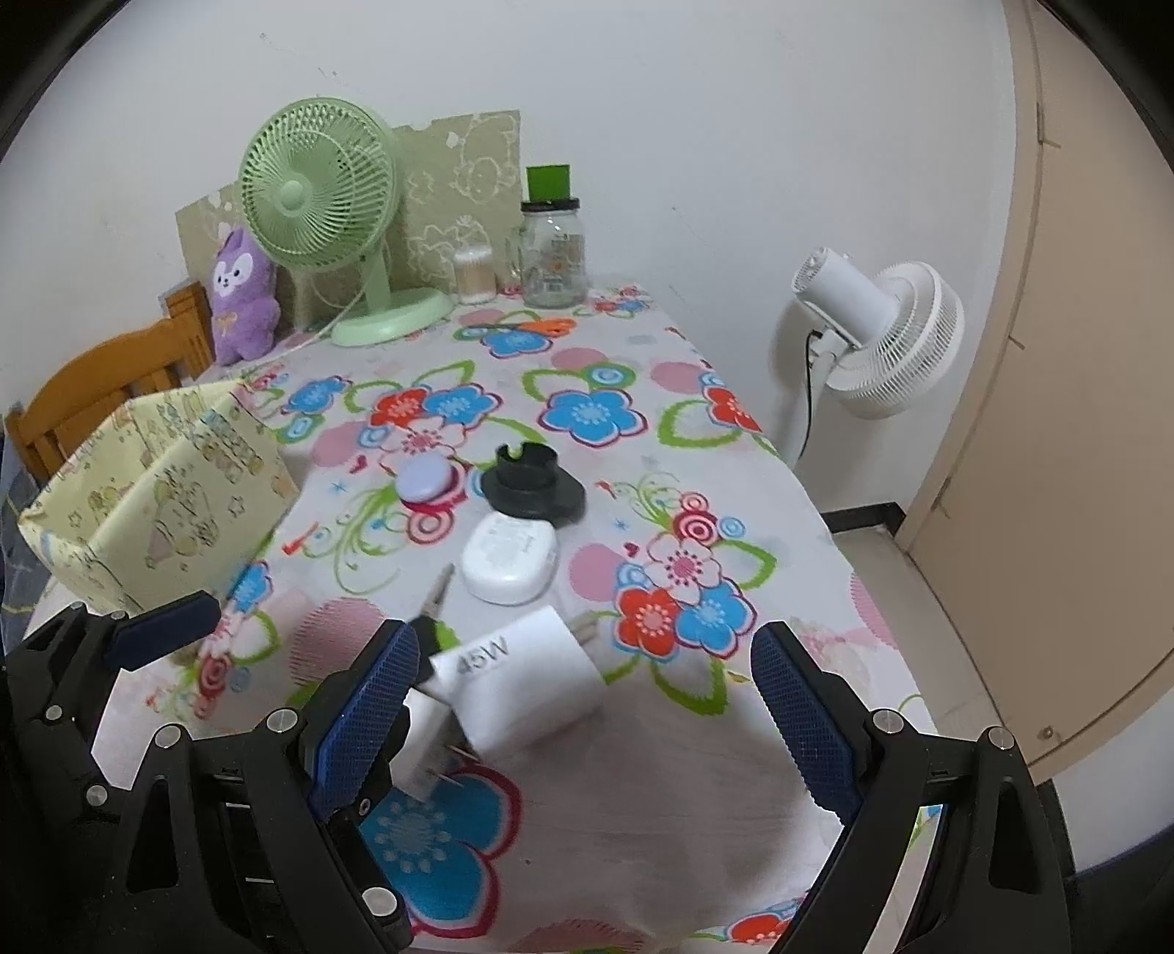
Prompt: Which way must the white floor fan located at column 880, row 338 move to reach the white rounded case located at column 509, row 558, left or right?
Response: Left.

Prompt: Is the width of the white rounded case located at column 509, row 558 larger than 0.029 meters?
Response: Yes.

Prompt: The white floor fan located at column 880, row 338 is fixed in place. Closer to the camera or farther from it: which way does the white rounded case located at column 509, row 558 have to go to reach it?
Response: Farther.

Prompt: Taking the black round holder located at column 531, row 489 as the fixed target, in which direction, right or left, must the white floor fan located at column 880, row 338 travel within the frame?
Response: Left.

